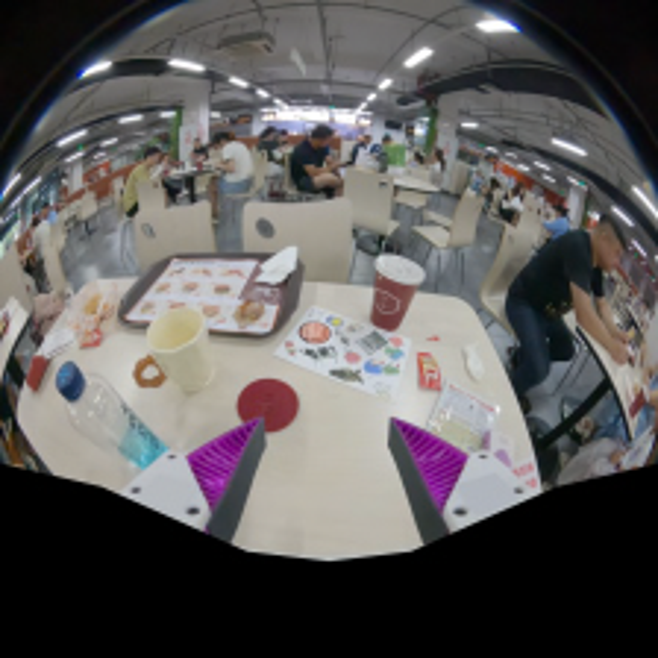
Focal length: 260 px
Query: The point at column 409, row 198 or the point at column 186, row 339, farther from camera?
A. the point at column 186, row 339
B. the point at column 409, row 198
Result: B
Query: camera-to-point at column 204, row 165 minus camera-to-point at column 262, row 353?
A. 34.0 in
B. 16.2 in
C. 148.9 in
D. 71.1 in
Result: D
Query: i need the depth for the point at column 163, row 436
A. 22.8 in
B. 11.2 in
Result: B
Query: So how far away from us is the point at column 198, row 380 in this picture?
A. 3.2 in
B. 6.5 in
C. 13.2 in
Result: C
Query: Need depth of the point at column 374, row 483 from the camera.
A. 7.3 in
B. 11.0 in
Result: B
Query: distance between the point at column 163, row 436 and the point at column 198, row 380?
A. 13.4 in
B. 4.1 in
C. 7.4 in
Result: B
